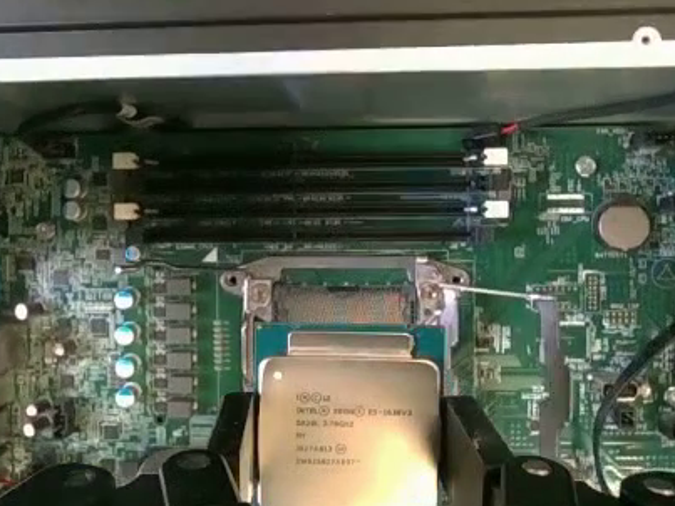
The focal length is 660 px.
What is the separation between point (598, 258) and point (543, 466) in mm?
185

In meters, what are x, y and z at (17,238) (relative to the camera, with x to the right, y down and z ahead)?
(-0.140, -0.006, 0.280)

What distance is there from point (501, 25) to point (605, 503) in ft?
0.275

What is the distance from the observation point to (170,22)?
0.410 feet

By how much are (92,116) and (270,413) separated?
15.7 centimetres

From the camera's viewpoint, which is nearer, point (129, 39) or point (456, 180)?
point (129, 39)

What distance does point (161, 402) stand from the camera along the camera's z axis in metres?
0.281

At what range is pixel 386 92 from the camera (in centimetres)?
21.2

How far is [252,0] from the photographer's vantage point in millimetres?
123

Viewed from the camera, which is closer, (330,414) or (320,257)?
(330,414)

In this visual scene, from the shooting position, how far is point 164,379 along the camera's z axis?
28.0cm

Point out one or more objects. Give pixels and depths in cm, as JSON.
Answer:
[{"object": "cpu", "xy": [345, 436], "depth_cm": 14.2}, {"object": "socket", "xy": [345, 302], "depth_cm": 27.4}, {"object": "motherboard", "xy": [568, 305], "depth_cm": 27.8}]

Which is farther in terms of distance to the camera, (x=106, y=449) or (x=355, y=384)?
(x=106, y=449)

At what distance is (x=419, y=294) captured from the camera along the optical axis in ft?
0.893

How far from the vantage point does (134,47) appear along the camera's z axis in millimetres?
125

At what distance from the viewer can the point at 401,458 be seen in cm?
14.2

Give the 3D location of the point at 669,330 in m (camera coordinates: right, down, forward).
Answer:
(0.123, 0.029, 0.251)

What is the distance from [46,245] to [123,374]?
0.066m
